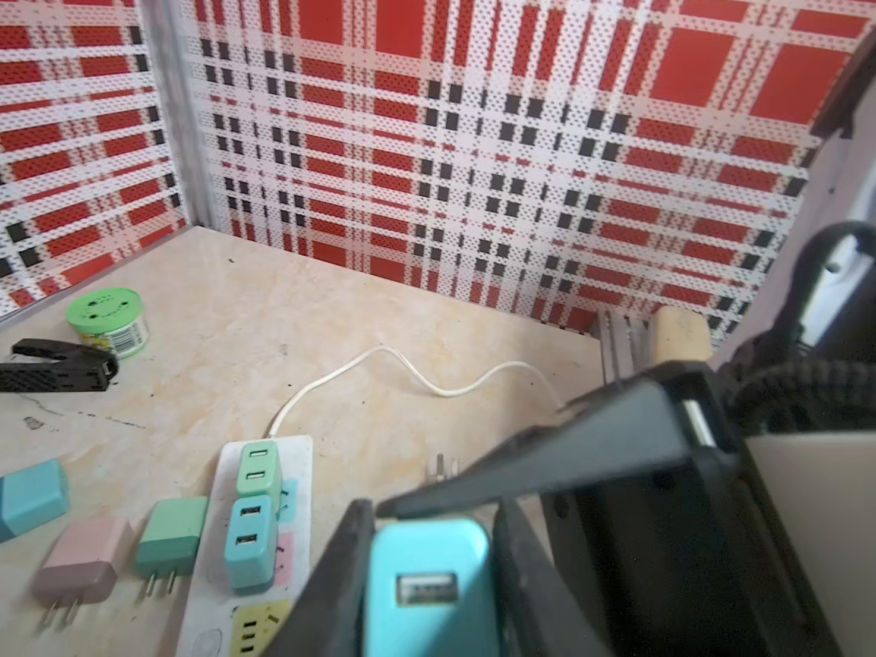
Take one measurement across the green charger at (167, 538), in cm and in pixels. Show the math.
Physical span ~ 4.3 cm
Edge pixels: (143, 532), (198, 546)
Span in pixels = sqrt((198 - 143)**2 + (546 - 532)**2) = 57 px
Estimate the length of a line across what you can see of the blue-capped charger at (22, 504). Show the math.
Physical span ~ 4.5 cm
Edge pixels: (10, 474), (33, 528)
Span in pixels = sqrt((33 - 10)**2 + (528 - 474)**2) = 59 px
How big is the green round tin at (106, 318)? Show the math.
Physical span ~ 7.4 cm
Edge pixels: (100, 289), (113, 353)
Span in pixels = sqrt((113 - 100)**2 + (353 - 289)**2) = 65 px
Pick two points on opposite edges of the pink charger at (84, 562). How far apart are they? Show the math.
Physical span ~ 5.0 cm
Edge pixels: (55, 543), (115, 582)
Span in pixels = sqrt((115 - 55)**2 + (582 - 543)**2) = 72 px
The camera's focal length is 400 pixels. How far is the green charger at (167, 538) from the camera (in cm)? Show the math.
Depth = focal length * physical span / span in pixels = 400 * 4.3 / 57 = 30.2 cm
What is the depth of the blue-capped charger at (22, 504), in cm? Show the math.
Depth = focal length * physical span / span in pixels = 400 * 4.5 / 59 = 30.5 cm
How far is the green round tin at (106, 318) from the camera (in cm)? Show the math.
Depth = focal length * physical span / span in pixels = 400 * 7.4 / 65 = 45.5 cm
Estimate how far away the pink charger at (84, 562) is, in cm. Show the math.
Depth = focal length * physical span / span in pixels = 400 * 5.0 / 72 = 27.8 cm
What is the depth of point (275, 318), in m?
0.542
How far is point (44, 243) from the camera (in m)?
0.545
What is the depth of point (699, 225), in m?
0.554
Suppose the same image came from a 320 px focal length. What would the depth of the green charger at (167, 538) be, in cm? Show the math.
Depth = focal length * physical span / span in pixels = 320 * 4.3 / 57 = 24.1 cm
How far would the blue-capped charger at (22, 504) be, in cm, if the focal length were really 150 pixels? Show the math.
Depth = focal length * physical span / span in pixels = 150 * 4.5 / 59 = 11.4 cm
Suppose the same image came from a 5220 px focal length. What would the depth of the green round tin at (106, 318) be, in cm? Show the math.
Depth = focal length * physical span / span in pixels = 5220 * 7.4 / 65 = 594.3 cm
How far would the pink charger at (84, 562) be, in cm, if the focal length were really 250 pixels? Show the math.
Depth = focal length * physical span / span in pixels = 250 * 5.0 / 72 = 17.4 cm
